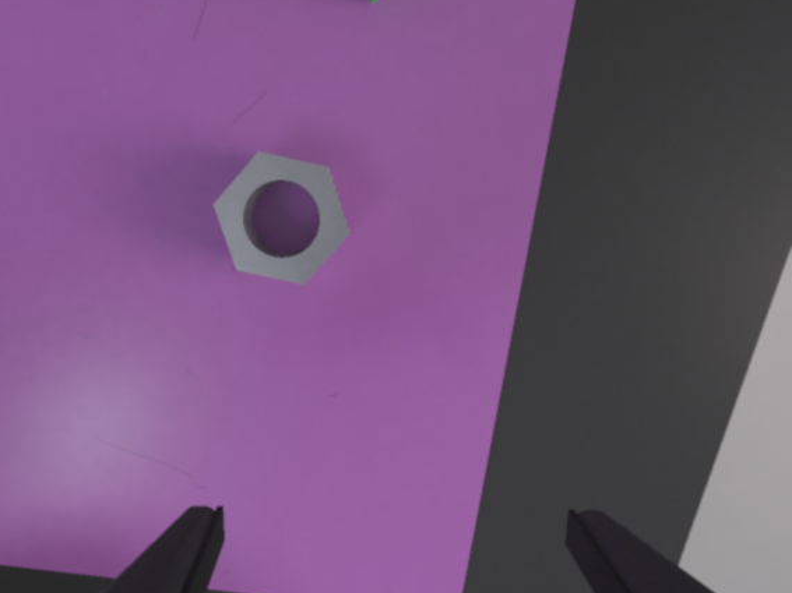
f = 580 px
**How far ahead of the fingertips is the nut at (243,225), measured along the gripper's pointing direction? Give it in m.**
0.043 m

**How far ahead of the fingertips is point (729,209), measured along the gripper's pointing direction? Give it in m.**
0.063 m

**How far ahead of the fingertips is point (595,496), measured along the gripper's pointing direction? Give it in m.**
0.061 m

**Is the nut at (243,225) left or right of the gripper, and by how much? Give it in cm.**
3.8 cm to the left

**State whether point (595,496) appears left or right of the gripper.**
Right

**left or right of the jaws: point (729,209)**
Right

